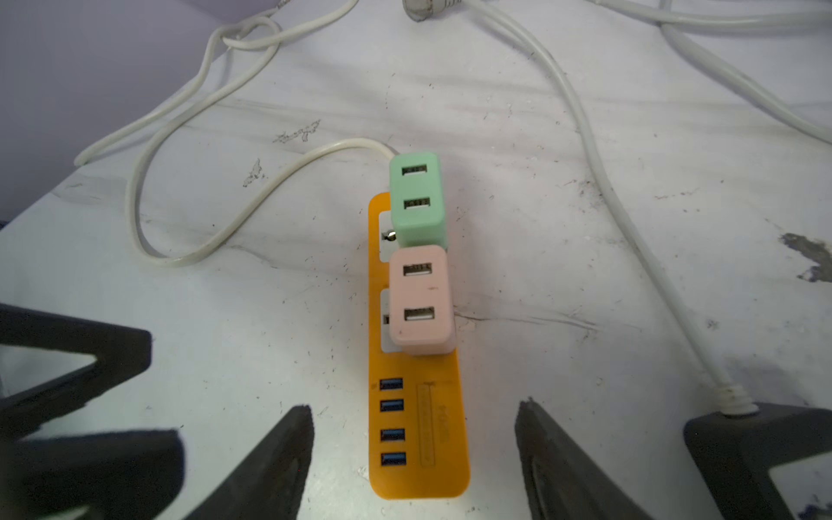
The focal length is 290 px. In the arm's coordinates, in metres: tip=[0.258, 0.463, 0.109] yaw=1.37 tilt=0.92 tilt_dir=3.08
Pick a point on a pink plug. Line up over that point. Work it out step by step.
Pink plug: pixel (420, 301)
Spot straight below the gripper: (427, 411)
Error right in the picture ≈ 0.003 m
Error up in the picture ≈ 0.039 m
Picture right, in the arm's axes = (cos(yaw), sin(yaw)) = (cos(1.37), sin(1.37)) = (0.199, 0.980)
Picture up, in the arm's axes = (-sin(yaw), cos(yaw)) = (-0.980, 0.199)
Move = error right × picture right + error up × picture up = 0.003 × (0.199, 0.980) + 0.039 × (-0.980, 0.199) = (-0.038, 0.011) m
New position = tip + move = (0.258, 0.463) + (-0.038, 0.011) = (0.220, 0.474) m
Distance to move = √((-0.038)² + 0.011²) = 0.040 m
Lined up to begin with (within 0.02 m)? 0.040 ≥ 0.02, so no
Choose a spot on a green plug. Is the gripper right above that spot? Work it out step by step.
Green plug: pixel (416, 198)
Spot straight below the gripper: (427, 411)
Error right in the picture ≈ 0.002 m
Error up in the picture ≈ 0.086 m
Picture right, in the arm's axes = (cos(yaw), sin(yaw)) = (cos(1.37), sin(1.37)) = (0.199, 0.980)
Picture up, in the arm's axes = (-sin(yaw), cos(yaw)) = (-0.980, 0.199)
Move = error right × picture right + error up × picture up = 0.002 × (0.199, 0.980) + 0.086 × (-0.980, 0.199) = (-0.084, 0.019) m
New position = tip + move = (0.258, 0.463) + (-0.084, 0.019) = (0.174, 0.482) m
Distance to move = √((-0.084)² + 0.019²) = 0.086 m
Lined up (within 0.02 m)? 0.086 ≥ 0.02, so no
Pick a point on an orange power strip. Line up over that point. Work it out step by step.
Orange power strip: pixel (445, 450)
Spot straight below the gripper: (427, 411)
Error right in the picture ≈ 0.008 m
Error up in the picture ≈ -0.015 m
Picture right, in the arm's axes = (cos(yaw), sin(yaw)) = (cos(1.37), sin(1.37)) = (0.199, 0.980)
Picture up, in the arm's axes = (-sin(yaw), cos(yaw)) = (-0.980, 0.199)
Move = error right × picture right + error up × picture up = 0.008 × (0.199, 0.980) + (-0.015) × (-0.980, 0.199) = (0.016, 0.005) m
New position = tip + move = (0.258, 0.463) + (0.016, 0.005) = (0.274, 0.468) m
Distance to move = √(0.016² + 0.005²) = 0.017 m
Lined up to begin with (within 0.02 m)? 0.017 < 0.02, so yes
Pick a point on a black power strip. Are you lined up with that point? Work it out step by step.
Black power strip: pixel (742, 450)
Spot straight below the gripper: (427, 411)
Error right in the picture ≈ 0.132 m
Error up in the picture ≈ -0.013 m
Picture right, in the arm's axes = (cos(yaw), sin(yaw)) = (cos(1.37), sin(1.37)) = (0.199, 0.980)
Picture up, in the arm's axes = (-sin(yaw), cos(yaw)) = (-0.980, 0.199)
Move = error right × picture right + error up × picture up = 0.132 × (0.199, 0.980) + (-0.013) × (-0.980, 0.199) = (0.039, 0.127) m
New position = tip + move = (0.258, 0.463) + (0.039, 0.127) = (0.297, 0.590) m
Distance to move = √(0.039² + 0.127²) = 0.133 m
Lined up (within 0.02 m)? 0.133 ≥ 0.02, so no
